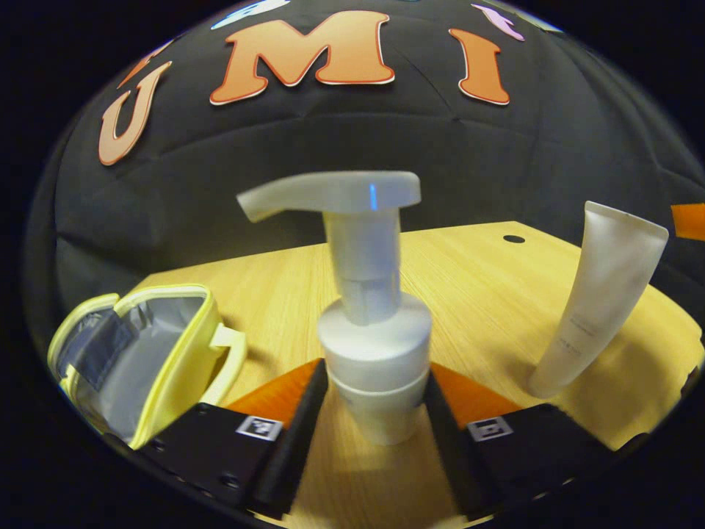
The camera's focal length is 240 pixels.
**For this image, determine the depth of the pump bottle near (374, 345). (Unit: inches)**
approximately 3.2 inches

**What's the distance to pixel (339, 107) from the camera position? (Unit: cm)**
approximately 38.5 centimeters

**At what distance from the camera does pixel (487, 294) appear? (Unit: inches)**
approximately 11.7 inches

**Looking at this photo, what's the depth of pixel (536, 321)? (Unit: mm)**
approximately 222 millimeters

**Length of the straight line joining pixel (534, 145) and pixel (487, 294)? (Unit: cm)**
approximately 62.5 centimeters

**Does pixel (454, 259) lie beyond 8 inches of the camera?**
yes

